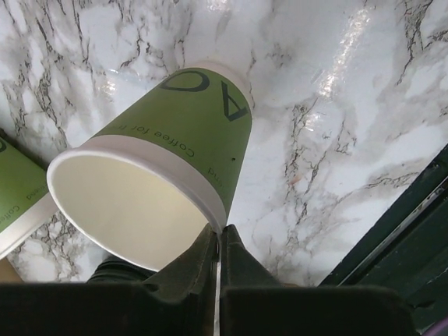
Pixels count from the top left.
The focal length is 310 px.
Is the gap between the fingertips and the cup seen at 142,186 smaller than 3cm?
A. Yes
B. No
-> B
